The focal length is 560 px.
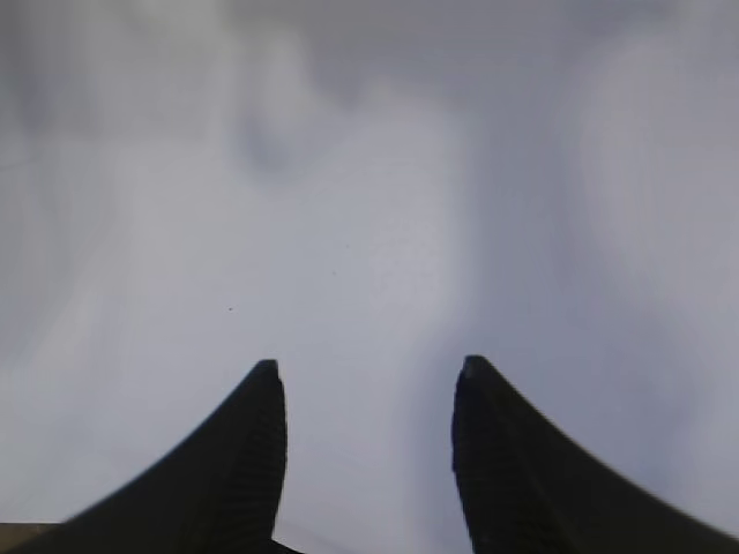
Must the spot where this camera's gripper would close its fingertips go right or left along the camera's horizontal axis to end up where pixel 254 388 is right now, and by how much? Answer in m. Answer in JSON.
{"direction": "left", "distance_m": 0.020}

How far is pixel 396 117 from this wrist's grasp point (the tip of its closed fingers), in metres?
0.148

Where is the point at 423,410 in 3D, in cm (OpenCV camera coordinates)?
(2.6, 7.9, 28.8)

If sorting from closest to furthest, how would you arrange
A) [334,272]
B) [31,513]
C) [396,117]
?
1. [396,117]
2. [334,272]
3. [31,513]

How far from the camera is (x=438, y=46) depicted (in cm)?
23.1

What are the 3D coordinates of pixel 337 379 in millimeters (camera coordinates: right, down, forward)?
(-17, 63, 287)

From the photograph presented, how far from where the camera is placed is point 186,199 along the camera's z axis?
26.4cm

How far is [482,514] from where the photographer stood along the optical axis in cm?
10.0

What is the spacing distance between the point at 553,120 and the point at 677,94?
4.8 centimetres

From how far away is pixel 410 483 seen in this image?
0.304 metres

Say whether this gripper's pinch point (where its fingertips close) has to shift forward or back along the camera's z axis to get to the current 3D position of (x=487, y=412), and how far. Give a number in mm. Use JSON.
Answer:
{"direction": "back", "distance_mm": 27}

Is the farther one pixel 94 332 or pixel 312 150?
pixel 94 332

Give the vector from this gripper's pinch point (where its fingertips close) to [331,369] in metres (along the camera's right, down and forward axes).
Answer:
(-0.019, 0.032, 0.165)

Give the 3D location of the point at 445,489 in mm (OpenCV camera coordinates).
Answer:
(39, 125, 303)

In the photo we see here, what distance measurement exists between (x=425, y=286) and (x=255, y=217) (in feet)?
0.281

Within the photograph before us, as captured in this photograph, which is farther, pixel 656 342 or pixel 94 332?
pixel 94 332

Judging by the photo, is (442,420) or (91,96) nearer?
(91,96)

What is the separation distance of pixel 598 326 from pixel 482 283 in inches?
2.26

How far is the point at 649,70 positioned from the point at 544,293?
0.334 ft

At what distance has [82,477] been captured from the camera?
32.4cm

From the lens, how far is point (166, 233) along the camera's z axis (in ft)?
0.887

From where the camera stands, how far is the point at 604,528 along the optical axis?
6.4 centimetres

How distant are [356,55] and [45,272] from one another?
18.7 centimetres

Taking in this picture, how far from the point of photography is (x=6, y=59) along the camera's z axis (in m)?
0.251

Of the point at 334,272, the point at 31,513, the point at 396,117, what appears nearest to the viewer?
the point at 396,117

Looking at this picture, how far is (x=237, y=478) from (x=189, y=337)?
221mm

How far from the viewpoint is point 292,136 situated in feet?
0.817
